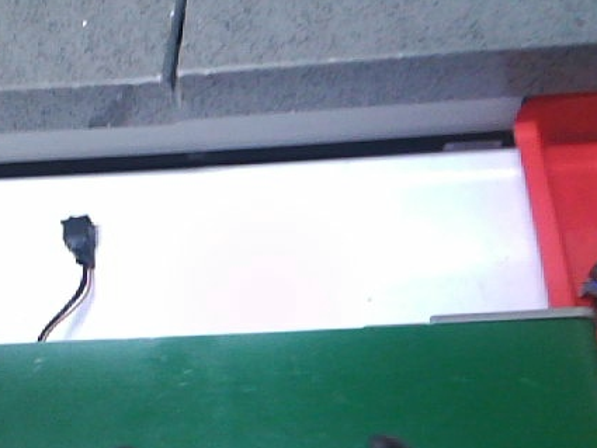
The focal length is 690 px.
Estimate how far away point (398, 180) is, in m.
0.481
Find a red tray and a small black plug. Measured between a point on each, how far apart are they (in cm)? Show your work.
Red tray: pixel (593, 148), depth ≈ 46.4 cm
Small black plug: pixel (80, 235), depth ≈ 48.1 cm
Difference in the image plane ≈ 35.0 cm
Depth difference = 48.1 - 46.4 = 1.7 cm
Straight-line distance = sqrt(difference in the image plane^2 + depth difference^2) = sqrt(35.0^2 + 1.7^2) = 35.0 cm
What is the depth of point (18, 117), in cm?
46.5
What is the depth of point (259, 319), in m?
0.440
